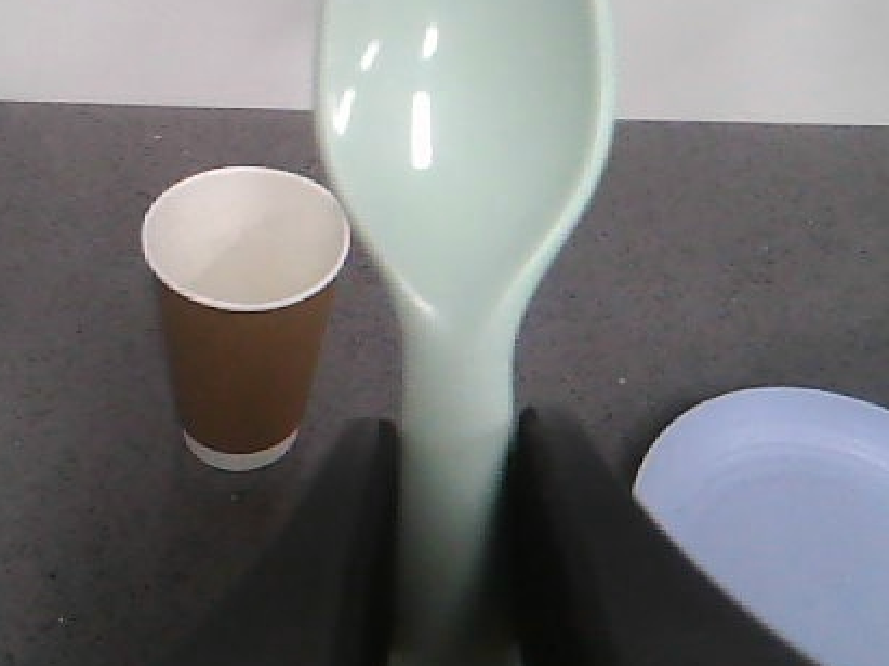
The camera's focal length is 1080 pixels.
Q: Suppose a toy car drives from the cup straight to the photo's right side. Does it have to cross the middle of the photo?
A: yes
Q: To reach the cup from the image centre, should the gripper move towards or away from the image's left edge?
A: towards
